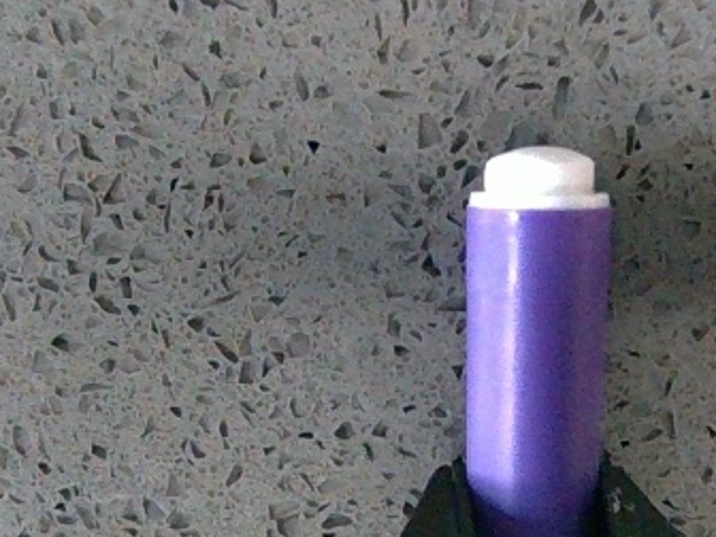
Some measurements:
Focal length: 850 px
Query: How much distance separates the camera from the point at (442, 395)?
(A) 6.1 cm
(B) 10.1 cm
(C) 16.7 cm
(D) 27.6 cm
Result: B
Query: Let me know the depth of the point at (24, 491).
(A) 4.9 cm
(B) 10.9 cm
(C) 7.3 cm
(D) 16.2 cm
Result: B
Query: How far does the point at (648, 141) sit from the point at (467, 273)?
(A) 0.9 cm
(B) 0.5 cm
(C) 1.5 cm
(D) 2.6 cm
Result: D
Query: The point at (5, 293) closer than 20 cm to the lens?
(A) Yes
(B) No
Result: A
